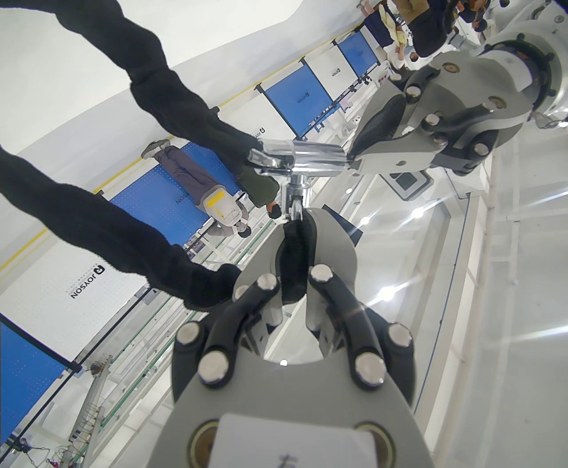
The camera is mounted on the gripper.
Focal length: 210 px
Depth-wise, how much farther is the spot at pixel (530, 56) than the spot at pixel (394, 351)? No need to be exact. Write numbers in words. seven centimetres
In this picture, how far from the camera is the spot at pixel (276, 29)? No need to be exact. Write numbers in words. two hundred thirty-three centimetres
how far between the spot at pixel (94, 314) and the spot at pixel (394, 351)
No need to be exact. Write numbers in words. three hundred twenty-four centimetres
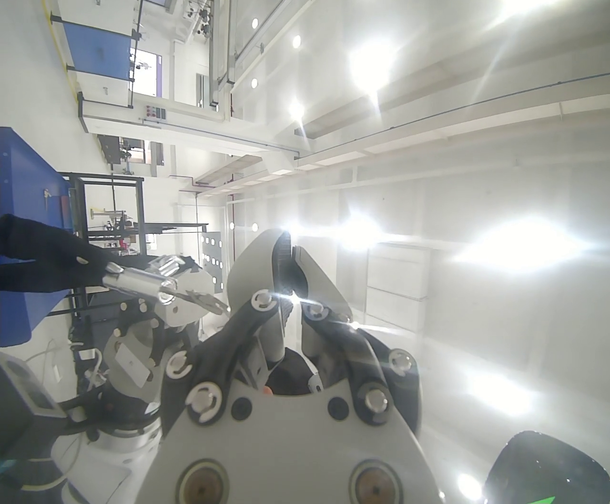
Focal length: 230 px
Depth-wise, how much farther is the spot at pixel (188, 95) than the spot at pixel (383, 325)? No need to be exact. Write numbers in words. one hundred centimetres
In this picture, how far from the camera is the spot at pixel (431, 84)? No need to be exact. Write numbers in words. three hundred twenty centimetres
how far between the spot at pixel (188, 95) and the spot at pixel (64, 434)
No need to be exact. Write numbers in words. seven hundred eighty-nine centimetres
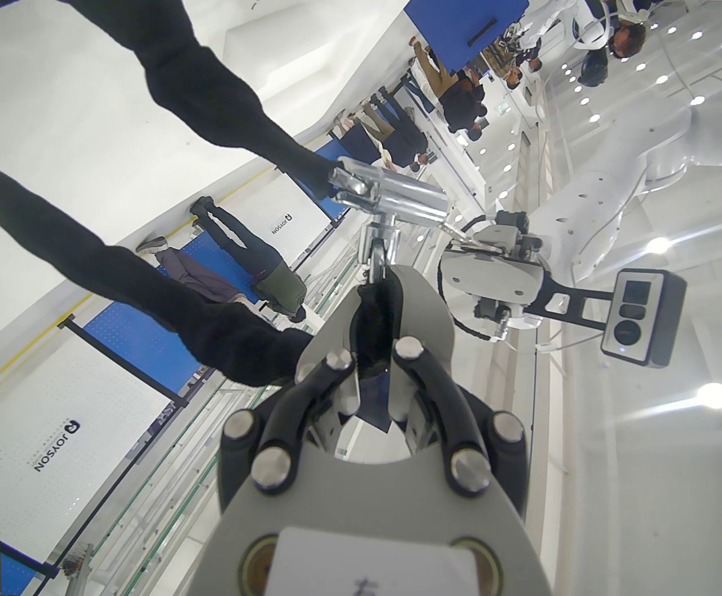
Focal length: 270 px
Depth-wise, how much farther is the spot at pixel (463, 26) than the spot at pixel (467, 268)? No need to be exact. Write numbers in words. one hundred one centimetres
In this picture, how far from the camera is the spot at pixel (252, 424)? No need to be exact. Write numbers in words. six centimetres
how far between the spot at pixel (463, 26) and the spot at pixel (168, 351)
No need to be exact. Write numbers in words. three hundred twenty centimetres
